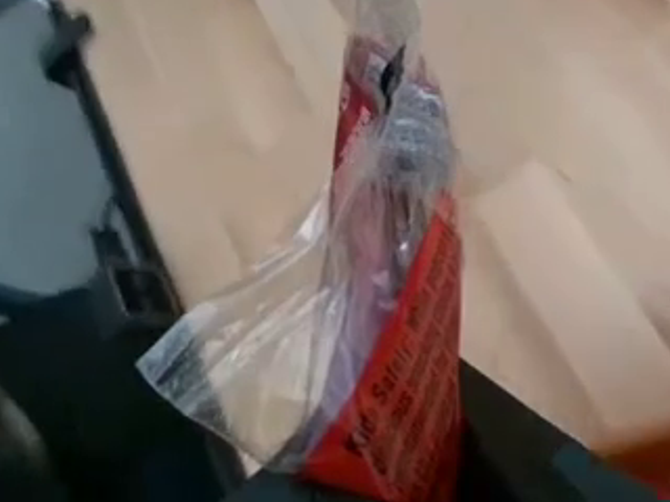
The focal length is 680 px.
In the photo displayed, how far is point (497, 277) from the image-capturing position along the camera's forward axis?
0.347 m

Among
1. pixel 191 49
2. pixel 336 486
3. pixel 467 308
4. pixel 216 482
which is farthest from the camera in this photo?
pixel 191 49

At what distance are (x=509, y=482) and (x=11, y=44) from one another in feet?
2.285

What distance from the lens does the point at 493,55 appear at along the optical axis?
372 millimetres

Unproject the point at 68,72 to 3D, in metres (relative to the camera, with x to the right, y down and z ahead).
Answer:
(-0.222, -0.149, 0.570)

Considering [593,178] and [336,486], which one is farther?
[593,178]

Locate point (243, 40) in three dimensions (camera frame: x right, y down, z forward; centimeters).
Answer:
(-6.2, -14.5, 47.0)

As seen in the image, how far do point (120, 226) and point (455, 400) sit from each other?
431mm

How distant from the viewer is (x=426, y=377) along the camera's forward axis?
7.4cm

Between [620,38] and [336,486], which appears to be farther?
[620,38]

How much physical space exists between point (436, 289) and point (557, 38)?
31.7cm

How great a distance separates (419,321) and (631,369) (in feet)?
0.880

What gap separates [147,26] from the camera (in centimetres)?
52.6

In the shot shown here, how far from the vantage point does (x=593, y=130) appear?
1.103 ft

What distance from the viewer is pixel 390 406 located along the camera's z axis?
69mm

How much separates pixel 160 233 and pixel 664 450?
34.1 centimetres

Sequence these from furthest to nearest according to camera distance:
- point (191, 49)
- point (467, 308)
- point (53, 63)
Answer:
point (53, 63), point (191, 49), point (467, 308)

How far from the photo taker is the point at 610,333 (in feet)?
1.030

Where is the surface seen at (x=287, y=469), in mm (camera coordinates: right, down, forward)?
(-5, 21, 66)

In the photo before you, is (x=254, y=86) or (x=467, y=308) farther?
(x=254, y=86)

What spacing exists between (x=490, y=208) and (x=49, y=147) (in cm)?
43.3

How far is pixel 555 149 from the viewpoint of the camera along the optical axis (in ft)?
1.128

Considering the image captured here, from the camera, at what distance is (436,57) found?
1.279 ft
